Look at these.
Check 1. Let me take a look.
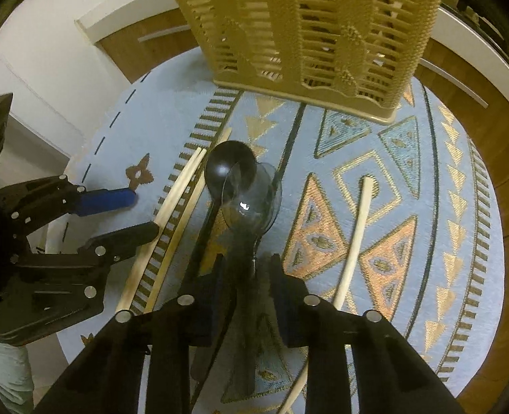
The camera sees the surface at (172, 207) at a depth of 0.155m.
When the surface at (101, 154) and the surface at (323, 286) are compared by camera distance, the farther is the surface at (101, 154).
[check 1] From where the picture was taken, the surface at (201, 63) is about 0.210m away.
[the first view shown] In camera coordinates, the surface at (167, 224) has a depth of 0.153m.
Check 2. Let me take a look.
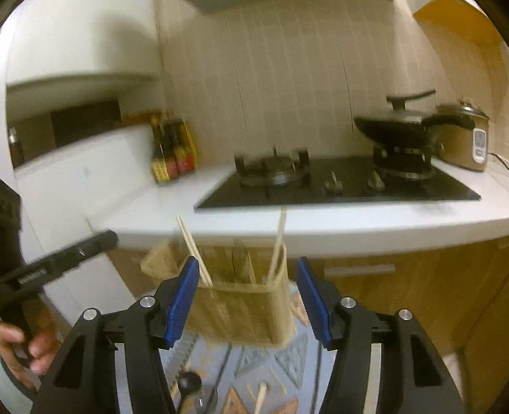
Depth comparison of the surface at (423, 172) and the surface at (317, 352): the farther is the surface at (423, 172).
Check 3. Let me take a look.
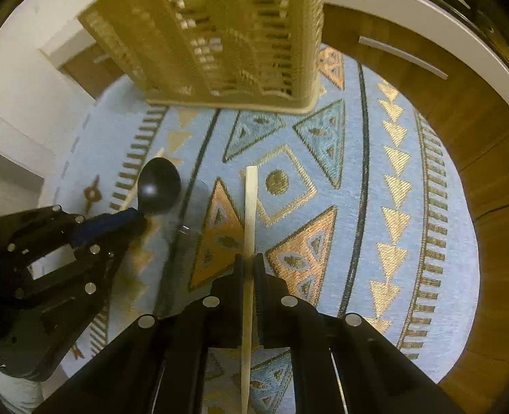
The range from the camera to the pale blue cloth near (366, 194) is 0.136m.
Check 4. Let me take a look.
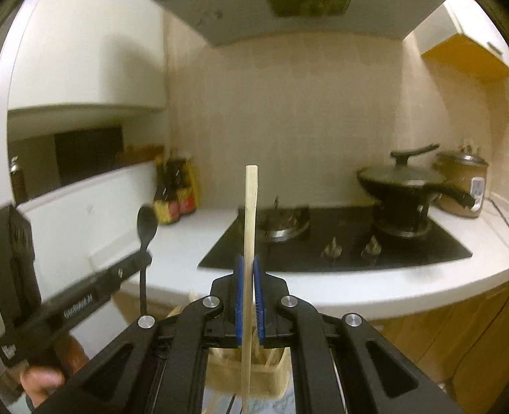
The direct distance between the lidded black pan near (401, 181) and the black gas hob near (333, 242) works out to 0.232m.
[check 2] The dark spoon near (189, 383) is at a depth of 0.191m.
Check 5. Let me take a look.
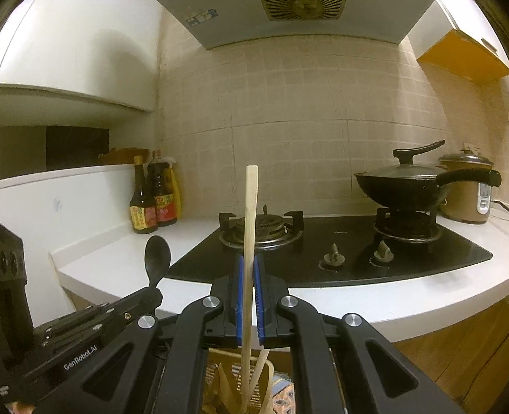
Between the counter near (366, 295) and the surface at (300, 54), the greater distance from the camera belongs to the surface at (300, 54).
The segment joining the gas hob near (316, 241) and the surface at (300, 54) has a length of 0.723m.
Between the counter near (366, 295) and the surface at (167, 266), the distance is 0.262m.
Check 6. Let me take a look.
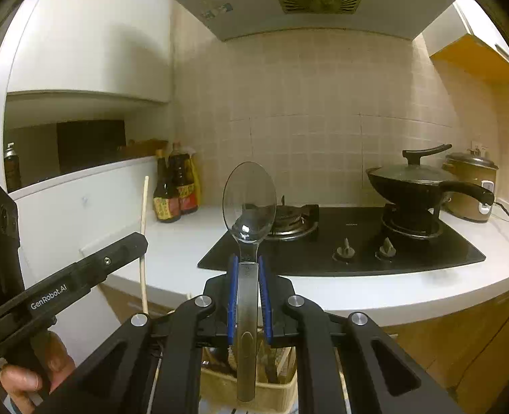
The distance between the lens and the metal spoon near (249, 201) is 0.136m.
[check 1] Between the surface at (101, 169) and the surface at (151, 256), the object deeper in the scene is the surface at (101, 169).
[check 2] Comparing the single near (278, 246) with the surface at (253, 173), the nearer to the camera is the single near (278, 246).
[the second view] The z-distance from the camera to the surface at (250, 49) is 0.679m.
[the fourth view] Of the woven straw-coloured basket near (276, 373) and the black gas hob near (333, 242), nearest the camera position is the woven straw-coloured basket.
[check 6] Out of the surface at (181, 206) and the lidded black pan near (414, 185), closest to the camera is the lidded black pan near (414, 185).
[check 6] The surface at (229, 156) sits 0.855m from the camera.
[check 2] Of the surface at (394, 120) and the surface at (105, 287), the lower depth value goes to the surface at (394, 120).
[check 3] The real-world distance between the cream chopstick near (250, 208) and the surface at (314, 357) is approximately 0.108m.
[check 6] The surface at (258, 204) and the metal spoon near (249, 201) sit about 0.006m from each other.
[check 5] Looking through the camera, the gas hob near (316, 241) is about 0.463m away.
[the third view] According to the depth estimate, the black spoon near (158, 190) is 0.135m from the camera.
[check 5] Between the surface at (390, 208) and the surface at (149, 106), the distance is 0.987m.
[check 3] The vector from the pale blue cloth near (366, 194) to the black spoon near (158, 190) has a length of 0.150m.
